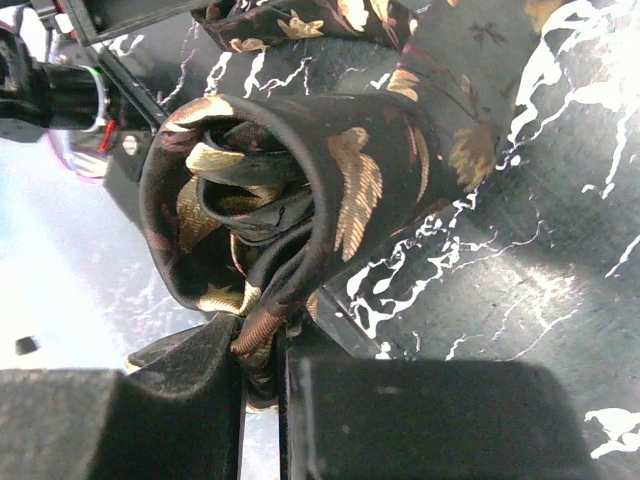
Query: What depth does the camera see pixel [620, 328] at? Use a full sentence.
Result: The camera is separated from pixel [620, 328] by 22.0 cm.
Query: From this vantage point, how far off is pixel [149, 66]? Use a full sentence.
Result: Judging by eye, pixel [149, 66] is 38.5 cm from the camera.
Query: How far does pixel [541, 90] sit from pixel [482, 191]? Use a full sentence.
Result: Pixel [482, 191] and pixel [541, 90] are 5.6 cm apart.
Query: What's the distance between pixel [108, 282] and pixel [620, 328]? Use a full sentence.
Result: Measured in 3D, the distance from pixel [108, 282] to pixel [620, 328] is 48.5 cm.
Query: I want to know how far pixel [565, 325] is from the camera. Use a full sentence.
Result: The picture puts pixel [565, 325] at a depth of 23.3 cm.
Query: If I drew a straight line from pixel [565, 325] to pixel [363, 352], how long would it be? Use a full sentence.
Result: Measured in 3D, the distance from pixel [565, 325] to pixel [363, 352] is 12.9 cm.
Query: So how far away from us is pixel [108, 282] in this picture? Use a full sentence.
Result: The picture puts pixel [108, 282] at a depth of 49.7 cm.
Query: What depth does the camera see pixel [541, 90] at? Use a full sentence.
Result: Relative to the camera, pixel [541, 90] sits at a depth of 22.1 cm.
